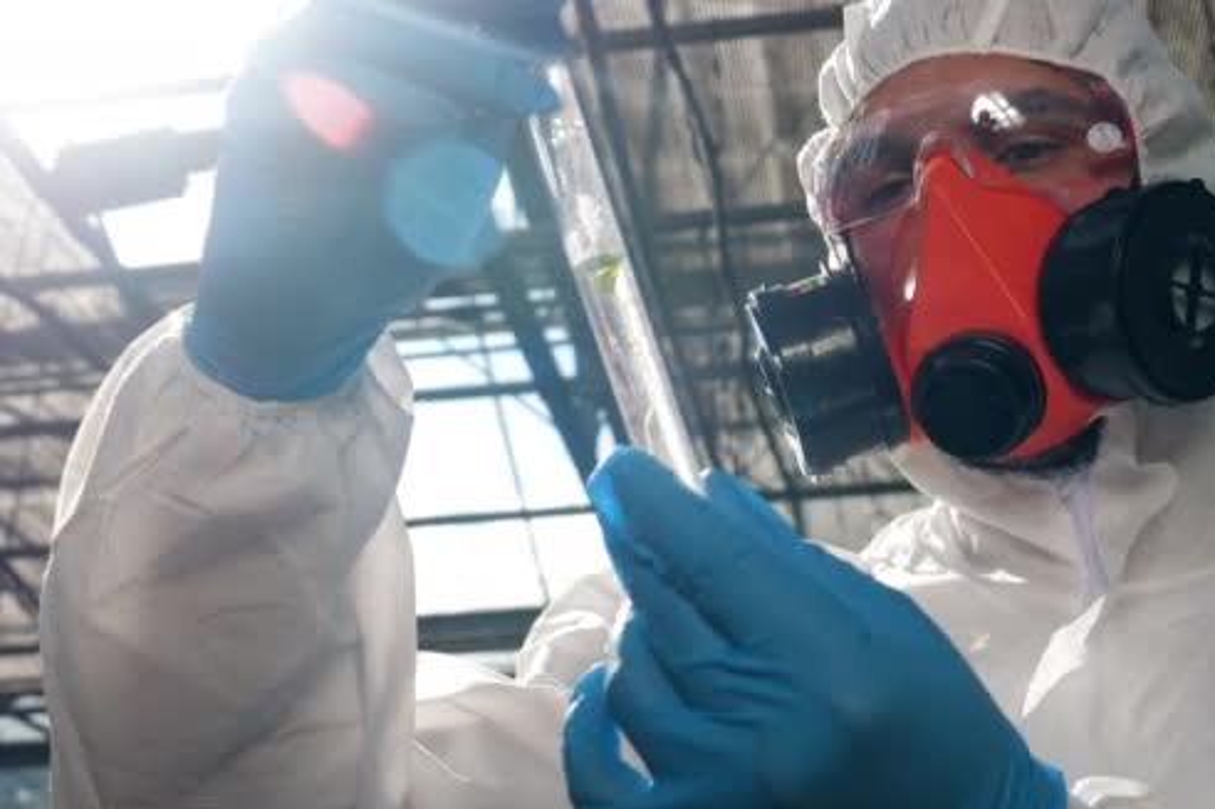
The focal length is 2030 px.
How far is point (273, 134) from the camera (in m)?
0.664
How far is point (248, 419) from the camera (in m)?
0.677
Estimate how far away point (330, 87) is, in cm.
66.0
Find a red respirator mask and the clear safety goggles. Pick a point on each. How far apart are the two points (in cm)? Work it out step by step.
Red respirator mask: pixel (1000, 315), depth: about 84.2 cm
Clear safety goggles: pixel (963, 132), depth: about 89.9 cm
Gap across the image: about 8.5 cm
Depth gap = 89.9 - 84.2 = 5.7 cm
Total distance = sqrt(gap across the image^2 + depth gap^2) = sqrt(8.5^2 + 5.7^2) = 10.2 cm
